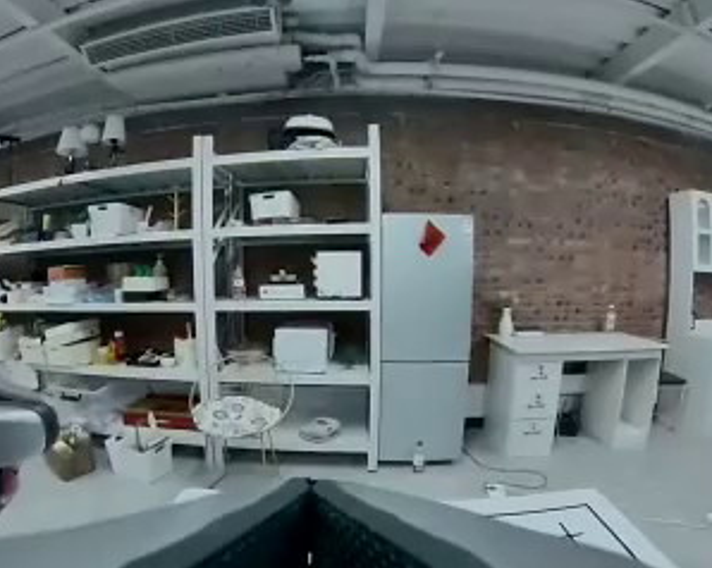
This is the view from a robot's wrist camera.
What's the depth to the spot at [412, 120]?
Around 8.7 feet.

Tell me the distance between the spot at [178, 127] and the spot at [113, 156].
Just about 2.2 feet.

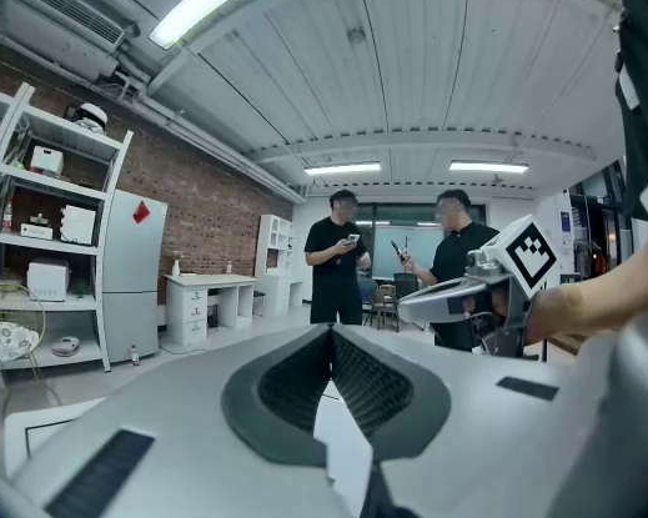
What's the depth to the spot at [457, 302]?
Around 0.5 feet.

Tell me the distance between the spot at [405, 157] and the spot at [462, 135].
Just about 3.5 feet.

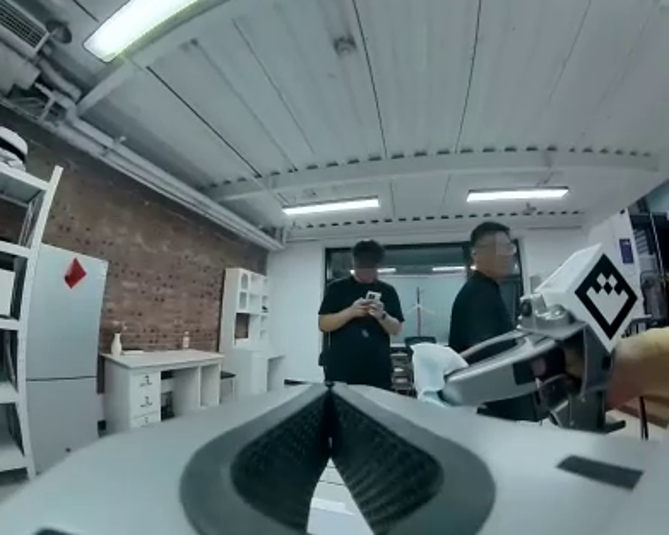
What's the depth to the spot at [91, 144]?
Around 5.1 feet.

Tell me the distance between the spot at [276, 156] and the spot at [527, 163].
Just about 8.7 feet.

